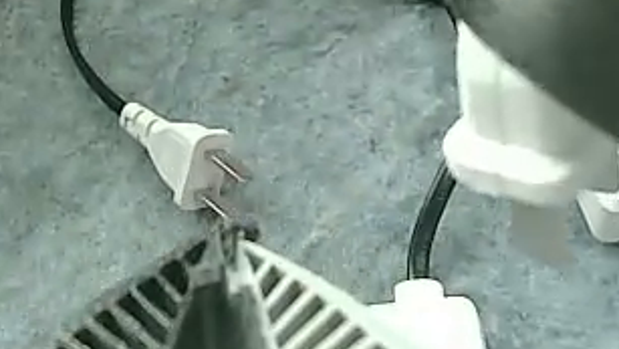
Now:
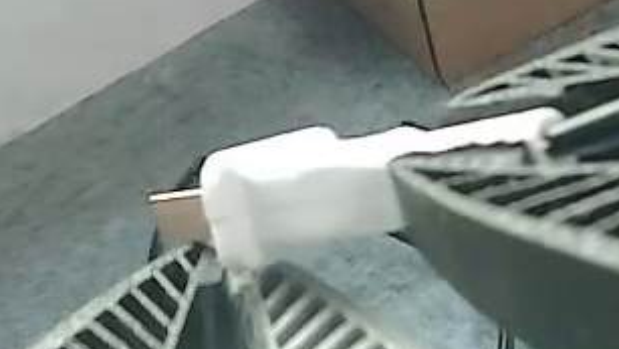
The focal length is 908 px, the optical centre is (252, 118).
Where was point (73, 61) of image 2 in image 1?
out of view
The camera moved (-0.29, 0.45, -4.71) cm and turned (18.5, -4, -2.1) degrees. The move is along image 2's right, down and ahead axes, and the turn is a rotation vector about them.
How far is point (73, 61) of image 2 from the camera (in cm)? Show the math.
Same point in image 1: out of view, so can't triangulate
Depth by eye ~ 48.7 cm
